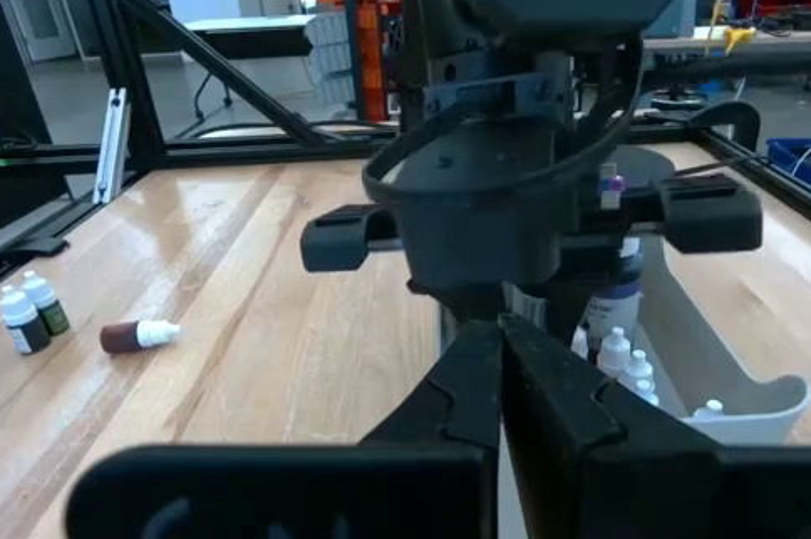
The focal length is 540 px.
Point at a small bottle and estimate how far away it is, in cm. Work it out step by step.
Position in the image: (24, 322)
Opposite edges: (5, 286), (37, 350)
Apparent size = sqrt((37 - 5)**2 + (350 - 286)**2) = 72 px
Physical size ~ 4.8 cm
Distance = focal length * physical size / apparent size = 540 * 4.8 / 72 = 36.0 cm
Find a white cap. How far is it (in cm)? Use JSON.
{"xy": [158, 332], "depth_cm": 36.4}
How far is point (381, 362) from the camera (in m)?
0.346
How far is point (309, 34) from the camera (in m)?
2.460
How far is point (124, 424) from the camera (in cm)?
30.7
